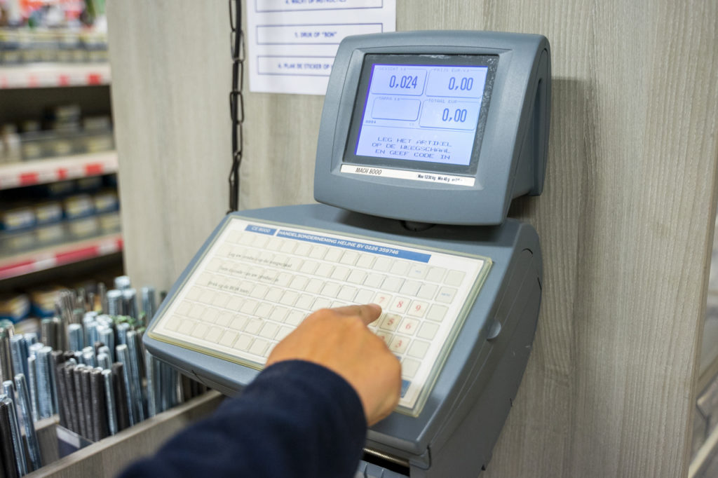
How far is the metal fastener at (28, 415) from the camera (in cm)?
88.7
